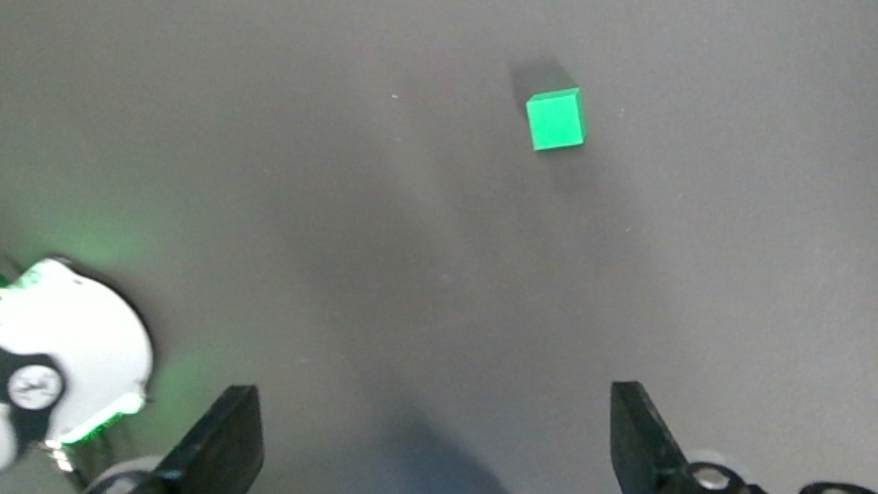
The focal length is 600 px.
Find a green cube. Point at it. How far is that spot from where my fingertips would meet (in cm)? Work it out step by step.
Where the fingertips would meet: at (437, 422), depth ≈ 16.4 cm
Green cube: at (554, 113), depth ≈ 42.6 cm
Forward = object depth - fingertip depth = 42.6 - 16.4 = 26.2 cm
Right of the fingertips ≈ 6.7 cm
Down from the fingertips ≈ -12.1 cm
Total distance = √(forward² + right² + down²) = √(26.2² + 6.7² + (-12.1)²) = 29.6 cm
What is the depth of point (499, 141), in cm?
46.7
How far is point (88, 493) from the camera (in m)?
0.104
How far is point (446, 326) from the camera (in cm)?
53.0
